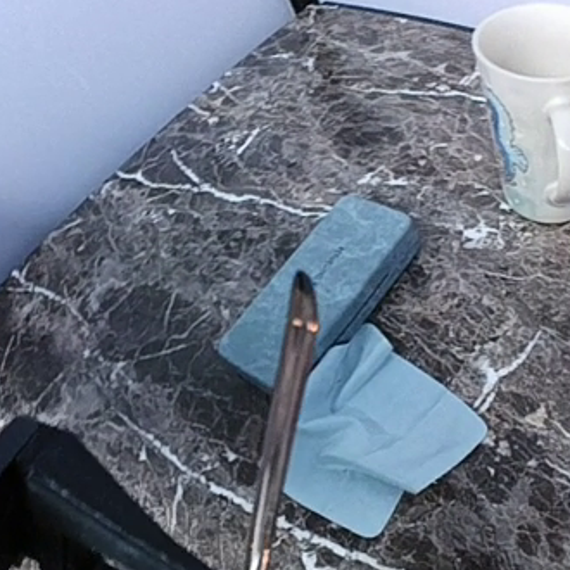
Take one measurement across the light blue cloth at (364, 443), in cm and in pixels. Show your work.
True span ≈ 11.4 cm
Edge pixels: (309, 508), (424, 374)
Apparent span = √((424 − 309)² + (508 − 374)²) = 177 px
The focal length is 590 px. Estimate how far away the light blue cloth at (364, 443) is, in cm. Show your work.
Distance from the camera = focal length × true span / apparent span = 590 × 11.4 / 177 = 38.0 cm
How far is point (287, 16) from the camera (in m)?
0.767
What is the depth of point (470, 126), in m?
0.482
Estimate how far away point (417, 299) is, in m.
0.410
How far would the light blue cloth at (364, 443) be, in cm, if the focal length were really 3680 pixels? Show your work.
Distance from the camera = focal length × true span / apparent span = 3680 × 11.4 / 177 = 237.0 cm
